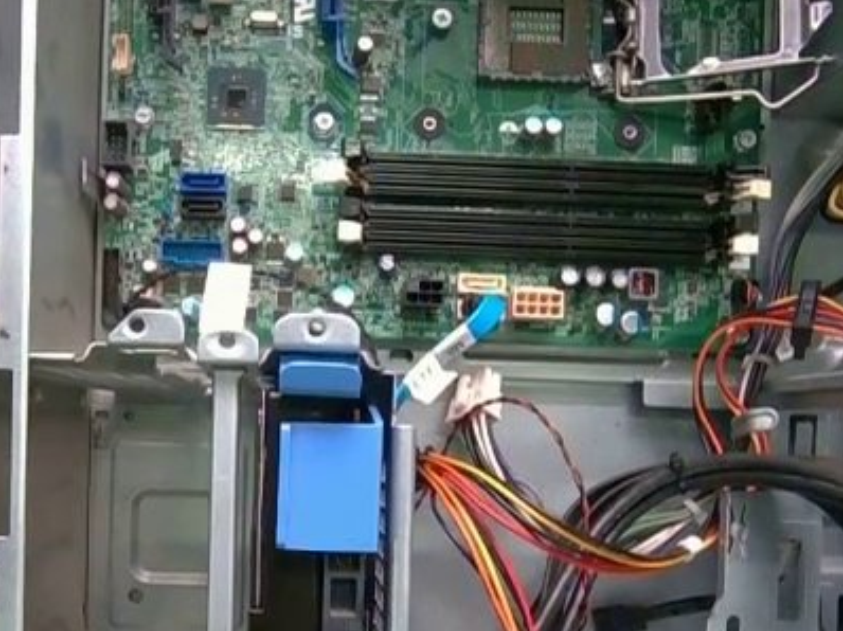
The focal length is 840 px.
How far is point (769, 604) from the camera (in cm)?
27.6
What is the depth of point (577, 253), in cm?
30.8
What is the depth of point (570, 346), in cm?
32.2
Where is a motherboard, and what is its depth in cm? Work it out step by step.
Pixel: (367, 113)
Edges: (104, 138), (761, 138)
Apparent span = 761 - 104 = 657 px
True span ≈ 24.5 cm
Depth = focal length × true span / apparent span = 840 × 24.5 / 657 = 31.3 cm
